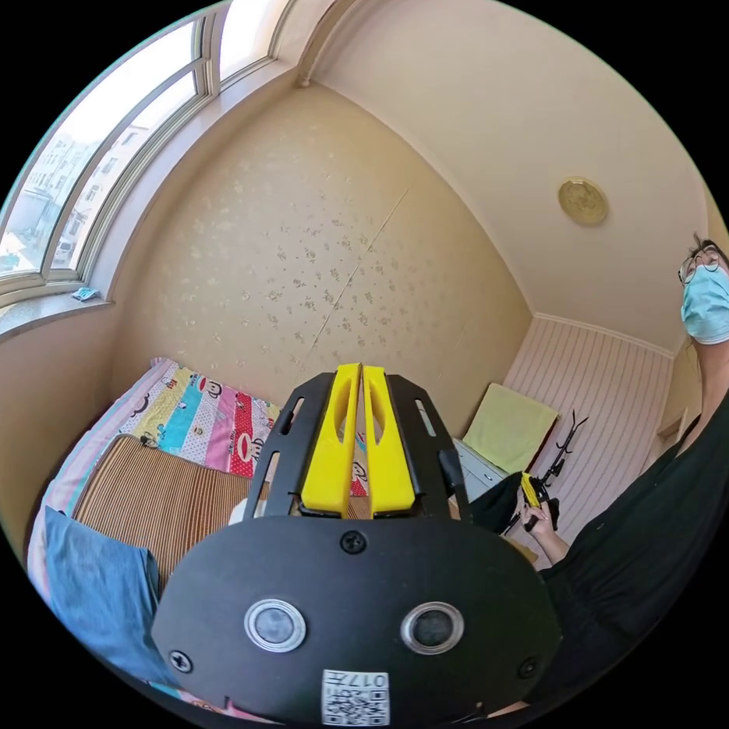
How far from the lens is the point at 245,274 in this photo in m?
1.425

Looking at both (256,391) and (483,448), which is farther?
(483,448)

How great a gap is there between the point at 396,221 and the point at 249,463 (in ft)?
7.269

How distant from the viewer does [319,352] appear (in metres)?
1.852

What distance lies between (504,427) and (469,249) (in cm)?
237.8

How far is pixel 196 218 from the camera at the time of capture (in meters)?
1.121

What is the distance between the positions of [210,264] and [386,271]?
1.467 metres

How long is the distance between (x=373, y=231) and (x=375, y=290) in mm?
539

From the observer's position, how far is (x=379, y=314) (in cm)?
200.9

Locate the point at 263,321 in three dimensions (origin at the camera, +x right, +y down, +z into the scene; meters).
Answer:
(-0.786, -0.335, 1.581)

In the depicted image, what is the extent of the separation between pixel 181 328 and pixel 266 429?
101.6 centimetres

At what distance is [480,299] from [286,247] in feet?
7.809

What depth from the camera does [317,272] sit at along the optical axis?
1651 mm

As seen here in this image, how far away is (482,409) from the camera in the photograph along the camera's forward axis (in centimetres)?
298.3

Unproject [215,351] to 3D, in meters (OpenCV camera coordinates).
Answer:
(-1.155, -0.109, 1.474)

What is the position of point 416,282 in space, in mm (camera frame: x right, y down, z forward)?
(523, -821, 2081)

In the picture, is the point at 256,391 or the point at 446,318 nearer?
the point at 256,391

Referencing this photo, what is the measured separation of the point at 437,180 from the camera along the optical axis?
6.000 feet

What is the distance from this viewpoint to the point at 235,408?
4.586 feet

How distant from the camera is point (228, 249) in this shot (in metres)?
1.310

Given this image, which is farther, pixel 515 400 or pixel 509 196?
pixel 515 400
